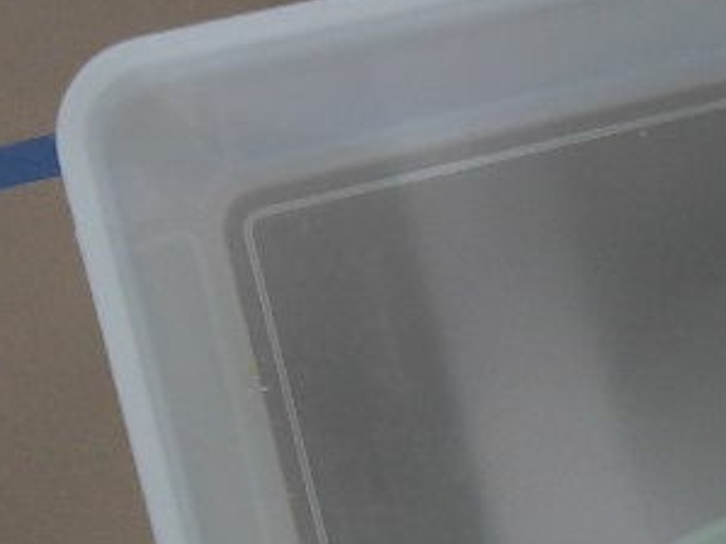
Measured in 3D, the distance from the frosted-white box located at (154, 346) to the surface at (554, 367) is 12.2cm.
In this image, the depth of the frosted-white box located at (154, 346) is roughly 17.9cm.
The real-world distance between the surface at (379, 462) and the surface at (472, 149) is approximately 7.9cm.
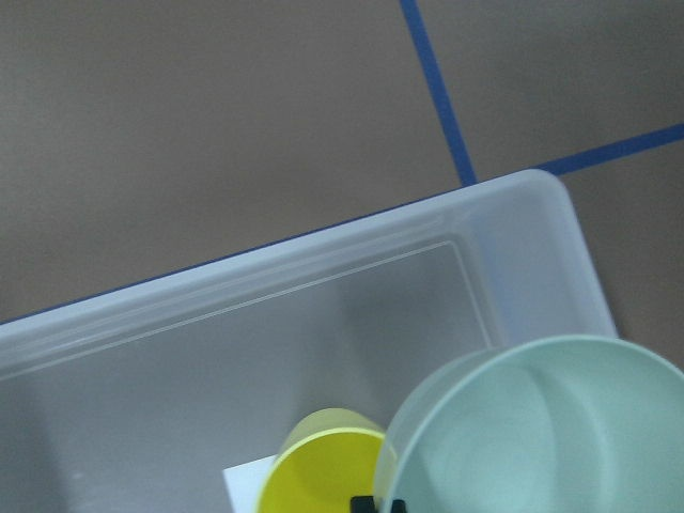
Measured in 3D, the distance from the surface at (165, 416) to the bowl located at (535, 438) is 19.4cm.
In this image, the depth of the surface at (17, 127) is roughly 28.3cm.
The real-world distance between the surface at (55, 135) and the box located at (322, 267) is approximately 17.1cm.
